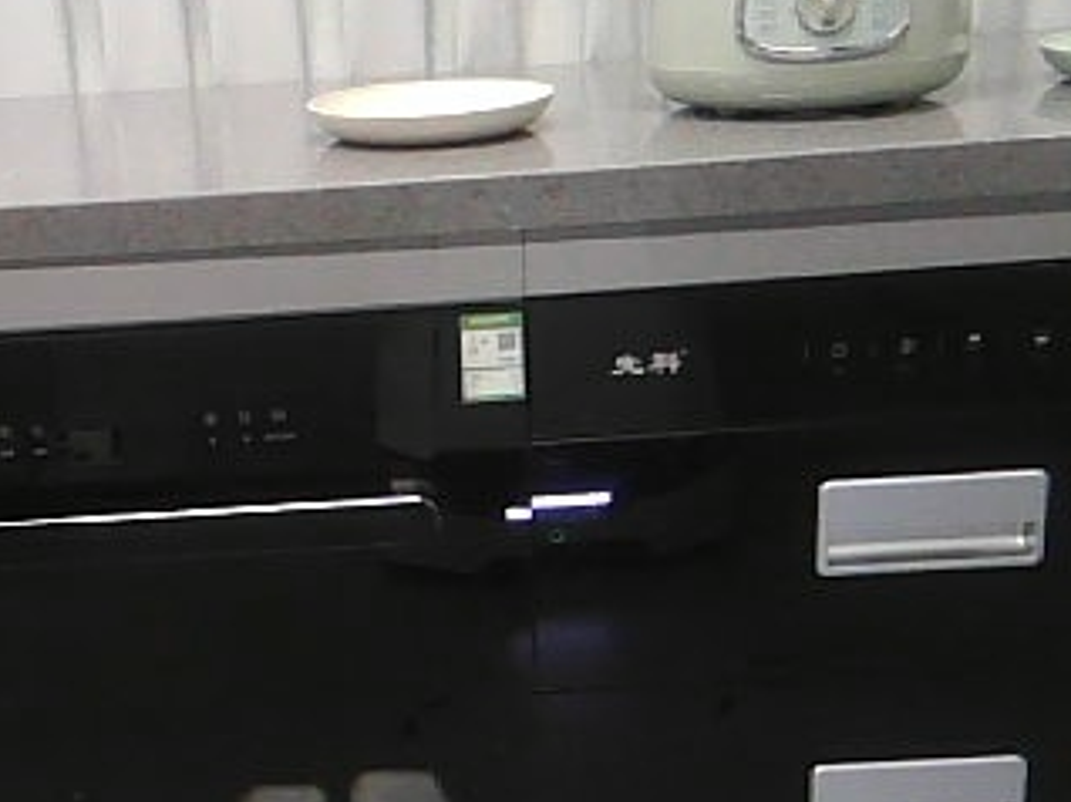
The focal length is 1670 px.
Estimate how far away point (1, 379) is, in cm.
119.1
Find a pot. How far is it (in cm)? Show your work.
Location: (769, 21)
Endpoints: (650, 29), (969, 3)
Span in pixels = sqrt((969 - 650)^2 + (29 - 3)^2) = 320 px
True span ≈ 23.0 cm
Distance from the camera = focal length * true span / span in pixels = 1670 * 23.0 / 320 = 120.0 cm
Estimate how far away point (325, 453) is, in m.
1.212
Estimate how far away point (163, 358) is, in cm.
118.7
